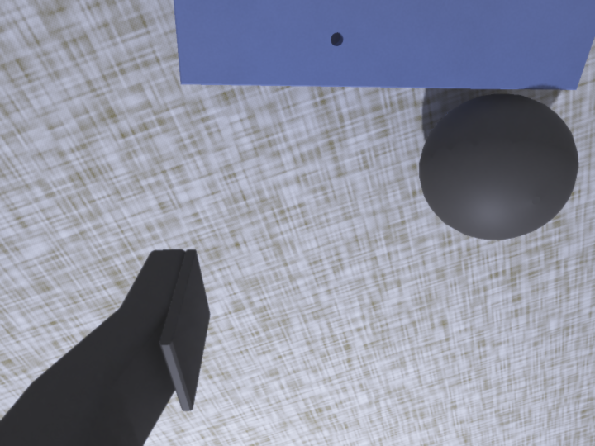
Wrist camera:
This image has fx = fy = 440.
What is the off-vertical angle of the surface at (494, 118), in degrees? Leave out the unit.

25

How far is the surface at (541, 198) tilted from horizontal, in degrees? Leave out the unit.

7

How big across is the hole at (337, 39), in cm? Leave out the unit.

0.5

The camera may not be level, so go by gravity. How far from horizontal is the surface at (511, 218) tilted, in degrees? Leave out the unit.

23

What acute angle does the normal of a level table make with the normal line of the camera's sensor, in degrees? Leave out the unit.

31

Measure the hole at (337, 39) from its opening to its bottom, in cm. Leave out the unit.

0.6

